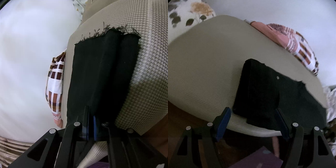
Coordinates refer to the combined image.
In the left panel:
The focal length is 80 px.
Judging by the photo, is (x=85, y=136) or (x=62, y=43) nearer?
(x=85, y=136)

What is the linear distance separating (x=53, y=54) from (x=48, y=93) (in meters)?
0.318

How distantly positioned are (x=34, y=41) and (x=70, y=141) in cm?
73.7

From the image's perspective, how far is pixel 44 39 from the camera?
526 millimetres

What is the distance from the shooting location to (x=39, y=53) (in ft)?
1.844

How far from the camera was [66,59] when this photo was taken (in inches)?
17.41

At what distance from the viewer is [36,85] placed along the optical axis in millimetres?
656

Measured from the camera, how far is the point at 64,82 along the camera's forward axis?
1.536 feet

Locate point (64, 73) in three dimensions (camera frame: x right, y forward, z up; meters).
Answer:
(-0.131, 0.515, 0.072)

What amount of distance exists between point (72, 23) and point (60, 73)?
0.444 meters

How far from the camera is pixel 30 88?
0.645 meters

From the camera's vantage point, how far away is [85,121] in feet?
0.251

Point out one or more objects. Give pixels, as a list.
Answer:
- cushion (162, 58)
- pants (101, 72)

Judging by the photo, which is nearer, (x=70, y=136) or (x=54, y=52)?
(x=70, y=136)

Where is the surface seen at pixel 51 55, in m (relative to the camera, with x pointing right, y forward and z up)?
(-0.272, 0.598, 0.241)

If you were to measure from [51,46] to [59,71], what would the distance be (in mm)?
260

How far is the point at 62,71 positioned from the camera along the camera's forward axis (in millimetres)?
517

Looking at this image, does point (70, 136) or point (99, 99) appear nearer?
point (70, 136)
